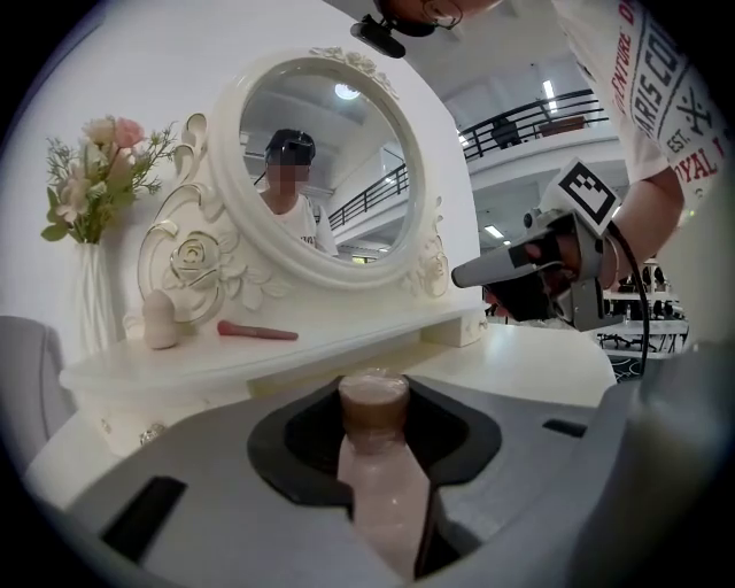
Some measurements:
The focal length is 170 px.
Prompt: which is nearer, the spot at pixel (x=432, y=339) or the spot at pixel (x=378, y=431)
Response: spot at pixel (x=378, y=431)

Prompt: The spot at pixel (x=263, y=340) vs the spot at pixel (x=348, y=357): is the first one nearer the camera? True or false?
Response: true

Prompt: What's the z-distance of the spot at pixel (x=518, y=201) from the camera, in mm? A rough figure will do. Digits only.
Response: 2608

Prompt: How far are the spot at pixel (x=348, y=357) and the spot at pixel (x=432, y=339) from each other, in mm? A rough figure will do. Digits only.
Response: 214

